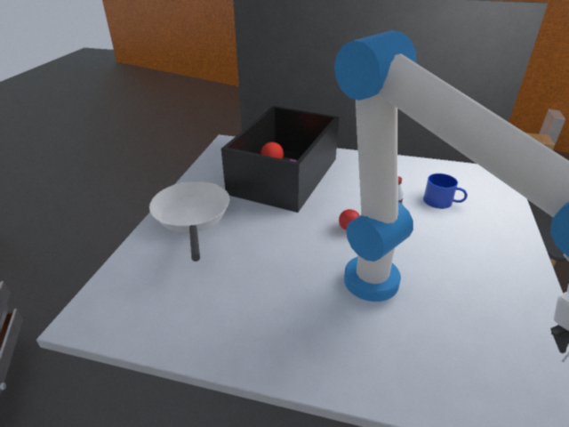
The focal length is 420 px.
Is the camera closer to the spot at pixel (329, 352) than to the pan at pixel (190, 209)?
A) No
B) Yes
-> B) Yes
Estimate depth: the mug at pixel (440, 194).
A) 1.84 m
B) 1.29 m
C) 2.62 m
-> B) 1.29 m
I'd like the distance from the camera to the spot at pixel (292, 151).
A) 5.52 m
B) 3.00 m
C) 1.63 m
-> C) 1.63 m
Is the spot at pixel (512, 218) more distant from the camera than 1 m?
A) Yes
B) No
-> A) Yes
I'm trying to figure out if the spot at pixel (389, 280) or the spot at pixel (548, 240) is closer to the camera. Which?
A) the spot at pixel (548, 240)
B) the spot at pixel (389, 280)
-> B) the spot at pixel (389, 280)
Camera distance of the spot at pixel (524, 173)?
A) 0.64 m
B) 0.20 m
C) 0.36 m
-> A) 0.64 m
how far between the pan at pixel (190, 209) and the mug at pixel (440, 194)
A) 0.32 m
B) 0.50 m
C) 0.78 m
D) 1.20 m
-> C) 0.78 m
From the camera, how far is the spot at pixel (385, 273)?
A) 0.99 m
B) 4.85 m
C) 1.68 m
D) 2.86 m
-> A) 0.99 m
